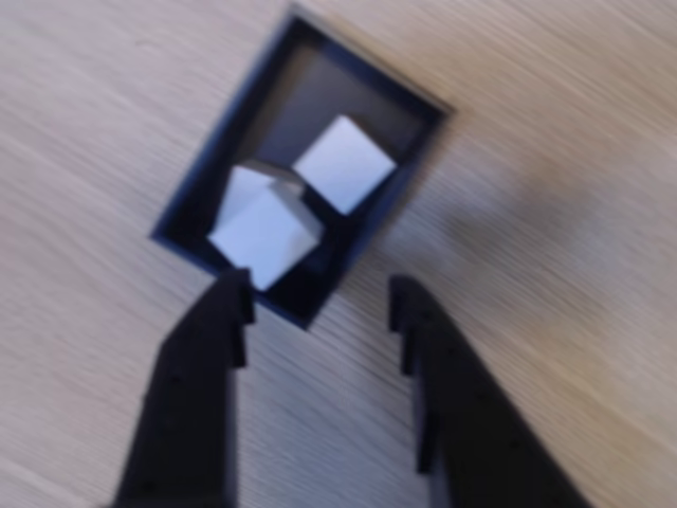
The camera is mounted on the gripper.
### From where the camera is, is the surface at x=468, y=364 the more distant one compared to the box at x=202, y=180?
No.

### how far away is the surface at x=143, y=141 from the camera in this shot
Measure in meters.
Approx. 0.164 meters.

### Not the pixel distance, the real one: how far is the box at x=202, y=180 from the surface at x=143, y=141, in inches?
Approx. 1.3 inches.

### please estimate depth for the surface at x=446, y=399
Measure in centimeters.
Approx. 8.3 centimeters.

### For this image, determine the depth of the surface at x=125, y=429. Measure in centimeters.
Approx. 20.4 centimeters.

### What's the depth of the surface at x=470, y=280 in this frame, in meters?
Approx. 0.165 meters.

